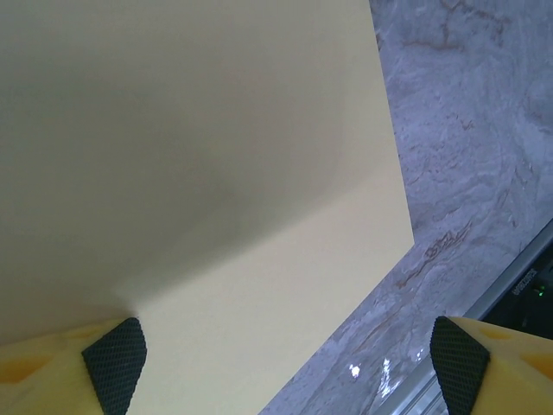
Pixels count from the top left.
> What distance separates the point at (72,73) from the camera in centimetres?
6.9
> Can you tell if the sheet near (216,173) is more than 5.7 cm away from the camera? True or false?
true
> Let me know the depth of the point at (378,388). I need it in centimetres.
19.7
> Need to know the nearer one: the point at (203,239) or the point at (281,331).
point at (203,239)
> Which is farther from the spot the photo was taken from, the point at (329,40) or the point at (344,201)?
point at (344,201)
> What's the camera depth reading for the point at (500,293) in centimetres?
28.8
